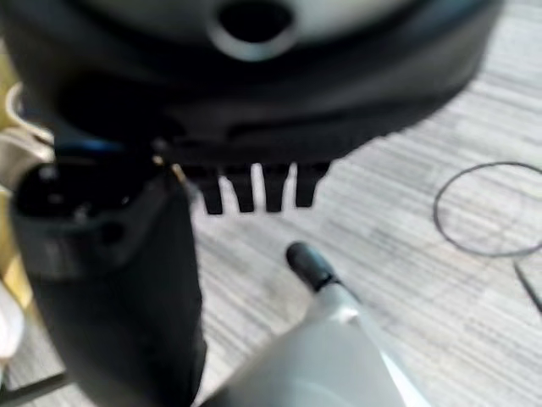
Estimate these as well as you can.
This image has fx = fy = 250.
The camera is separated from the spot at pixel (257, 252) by 0.575 m.
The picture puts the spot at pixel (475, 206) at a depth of 0.474 m.
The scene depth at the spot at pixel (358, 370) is 0.136 m.
